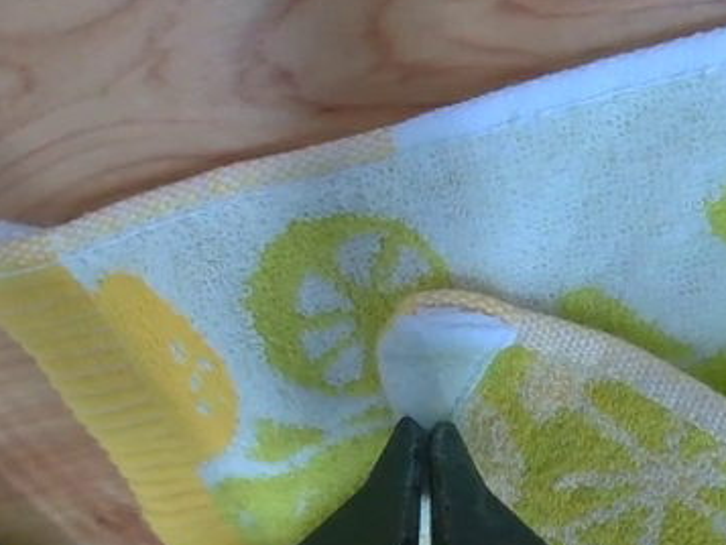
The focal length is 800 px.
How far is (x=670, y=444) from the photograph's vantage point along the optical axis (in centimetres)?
12.9

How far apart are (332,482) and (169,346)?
0.139ft

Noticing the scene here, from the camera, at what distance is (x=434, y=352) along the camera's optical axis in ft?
0.446

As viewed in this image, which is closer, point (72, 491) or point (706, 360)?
point (706, 360)

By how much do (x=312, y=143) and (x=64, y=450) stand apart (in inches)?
3.56

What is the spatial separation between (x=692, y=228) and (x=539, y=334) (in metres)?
0.029

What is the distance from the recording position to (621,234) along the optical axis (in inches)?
4.84

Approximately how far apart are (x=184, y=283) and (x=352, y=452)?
0.046 metres

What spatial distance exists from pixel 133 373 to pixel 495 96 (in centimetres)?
8.2

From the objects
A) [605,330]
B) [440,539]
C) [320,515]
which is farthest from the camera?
[320,515]

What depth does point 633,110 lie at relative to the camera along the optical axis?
11.2 centimetres

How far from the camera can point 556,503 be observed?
14.1 centimetres

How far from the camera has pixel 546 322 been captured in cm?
13.0

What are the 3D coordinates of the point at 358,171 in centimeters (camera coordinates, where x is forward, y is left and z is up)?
(12.2, 0.0, 1.5)

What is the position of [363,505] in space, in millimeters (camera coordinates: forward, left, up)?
(102, 0, -30)

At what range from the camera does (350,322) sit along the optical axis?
0.137m

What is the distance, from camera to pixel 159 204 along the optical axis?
12.8 centimetres

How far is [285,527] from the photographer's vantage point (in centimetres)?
16.4

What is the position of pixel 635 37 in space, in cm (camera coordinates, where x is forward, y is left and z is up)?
(10.7, -3.7, 3.2)

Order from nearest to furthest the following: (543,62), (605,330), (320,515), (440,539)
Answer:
(440,539)
(543,62)
(605,330)
(320,515)

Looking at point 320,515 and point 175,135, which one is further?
point 320,515

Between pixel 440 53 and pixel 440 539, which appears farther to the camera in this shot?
pixel 440 53

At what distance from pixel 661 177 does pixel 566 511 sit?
63 mm
